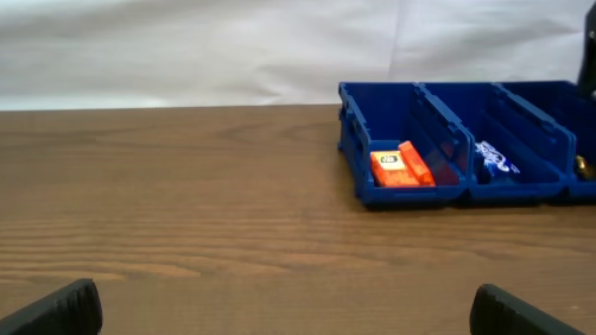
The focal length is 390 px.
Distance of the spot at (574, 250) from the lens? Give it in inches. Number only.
14.1

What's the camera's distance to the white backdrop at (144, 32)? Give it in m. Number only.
0.553

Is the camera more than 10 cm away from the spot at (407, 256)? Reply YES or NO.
YES

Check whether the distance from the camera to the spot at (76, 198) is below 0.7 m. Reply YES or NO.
YES

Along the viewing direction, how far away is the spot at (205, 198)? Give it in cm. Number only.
40.7

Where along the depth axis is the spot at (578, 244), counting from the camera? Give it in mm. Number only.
365

